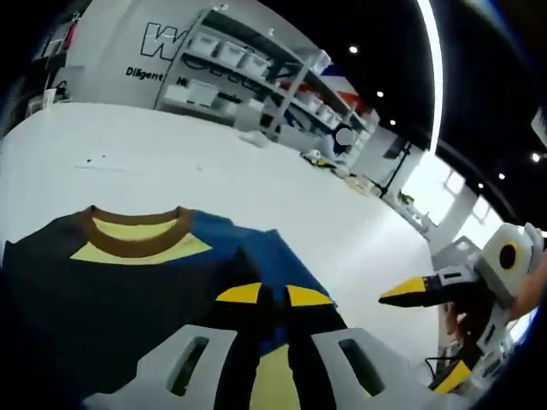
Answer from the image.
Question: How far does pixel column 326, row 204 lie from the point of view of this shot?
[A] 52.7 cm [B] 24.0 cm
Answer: [A] 52.7 cm

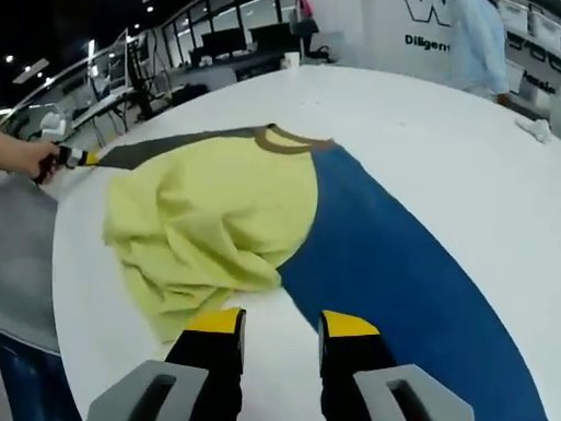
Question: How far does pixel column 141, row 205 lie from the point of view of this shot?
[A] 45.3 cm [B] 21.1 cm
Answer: [B] 21.1 cm

